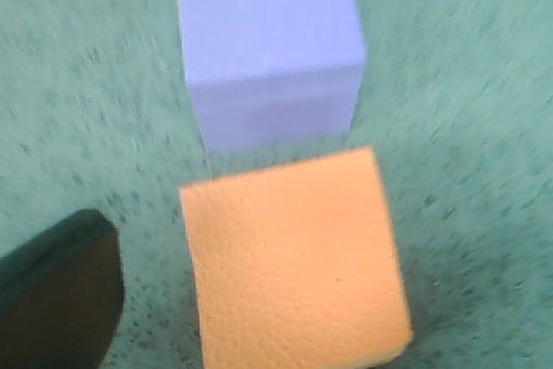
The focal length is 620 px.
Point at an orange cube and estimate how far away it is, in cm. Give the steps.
Location: (303, 299)
Edges: (197, 298), (397, 257)
Size in pixels = √((397 − 197)² + (298 − 257)²) = 204 px
Actual size ≈ 5.7 cm
Depth = focal length × actual size ÷ size in pixels = 620 × 5.7 ÷ 204 = 17.3 cm
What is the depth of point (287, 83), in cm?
21.3
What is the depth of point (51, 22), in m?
0.276
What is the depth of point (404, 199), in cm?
25.3
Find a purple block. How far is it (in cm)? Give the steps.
Location: (272, 41)
Edges: (182, 43), (359, 20)
Size in pixels = √((359 − 182)² + (43 − 20)²) = 178 px
Actual size ≈ 6.0 cm
Depth = focal length × actual size ÷ size in pixels = 620 × 6.0 ÷ 178 = 20.9 cm
